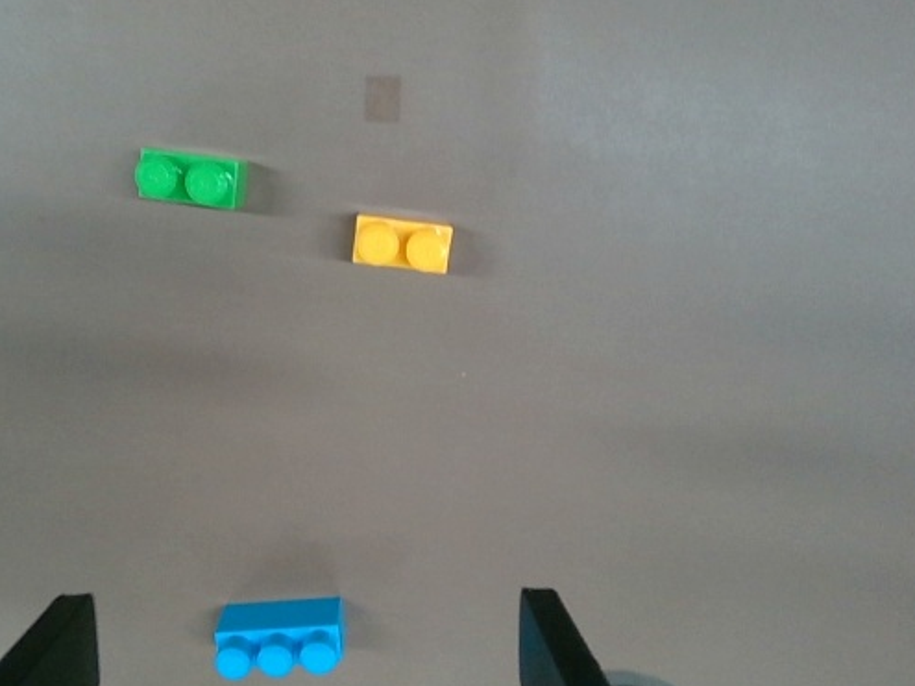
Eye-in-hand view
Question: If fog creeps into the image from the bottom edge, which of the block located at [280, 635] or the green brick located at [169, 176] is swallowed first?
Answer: the block

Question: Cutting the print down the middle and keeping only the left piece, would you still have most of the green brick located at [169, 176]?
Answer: yes

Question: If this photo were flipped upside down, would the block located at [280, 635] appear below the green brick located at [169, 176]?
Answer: no

